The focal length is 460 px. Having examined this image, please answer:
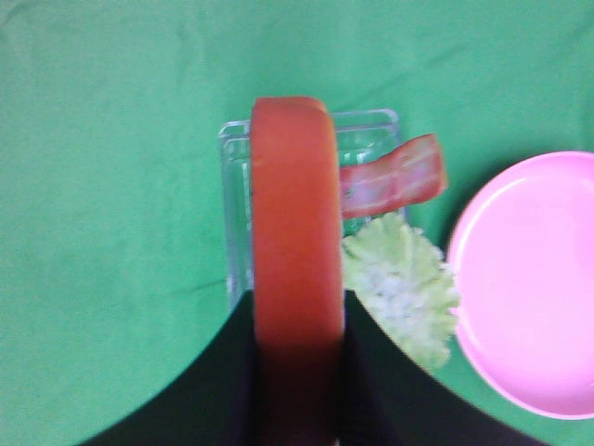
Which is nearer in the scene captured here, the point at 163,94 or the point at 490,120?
the point at 163,94

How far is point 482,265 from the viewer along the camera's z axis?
1.222ft

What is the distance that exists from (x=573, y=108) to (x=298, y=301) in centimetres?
42.0

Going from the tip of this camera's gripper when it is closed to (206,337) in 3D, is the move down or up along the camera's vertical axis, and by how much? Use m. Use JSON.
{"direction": "down", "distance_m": 0.072}

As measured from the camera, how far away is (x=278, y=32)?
15.24 inches

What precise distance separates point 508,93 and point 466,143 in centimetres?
6.1

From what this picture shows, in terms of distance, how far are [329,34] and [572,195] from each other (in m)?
0.247

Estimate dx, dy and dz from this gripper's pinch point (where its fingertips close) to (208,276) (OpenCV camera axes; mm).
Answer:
(-68, 26, 238)

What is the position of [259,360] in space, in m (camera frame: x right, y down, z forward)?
(-0.007, 0.031, 0.090)

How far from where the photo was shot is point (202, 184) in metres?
0.366

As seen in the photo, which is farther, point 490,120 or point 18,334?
point 490,120

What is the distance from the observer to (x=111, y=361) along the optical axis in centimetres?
34.4

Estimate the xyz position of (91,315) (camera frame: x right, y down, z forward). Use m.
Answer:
(-0.152, 0.084, 0.345)

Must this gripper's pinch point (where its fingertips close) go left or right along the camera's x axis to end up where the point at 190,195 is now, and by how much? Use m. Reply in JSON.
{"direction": "left", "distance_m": 0.083}

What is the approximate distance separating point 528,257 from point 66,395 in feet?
1.230

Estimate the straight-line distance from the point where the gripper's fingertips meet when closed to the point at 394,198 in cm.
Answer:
23.7

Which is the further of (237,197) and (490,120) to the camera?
(490,120)

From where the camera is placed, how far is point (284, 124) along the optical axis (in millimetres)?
91

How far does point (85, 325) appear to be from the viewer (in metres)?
0.344

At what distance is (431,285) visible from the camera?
0.310 metres

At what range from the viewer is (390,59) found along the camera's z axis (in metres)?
0.397

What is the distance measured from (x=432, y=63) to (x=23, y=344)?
39.4 centimetres

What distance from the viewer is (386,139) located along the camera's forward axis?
385 mm

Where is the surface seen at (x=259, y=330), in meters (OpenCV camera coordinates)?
(-0.007, 0.025, 0.090)

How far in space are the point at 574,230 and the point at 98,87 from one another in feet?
1.339
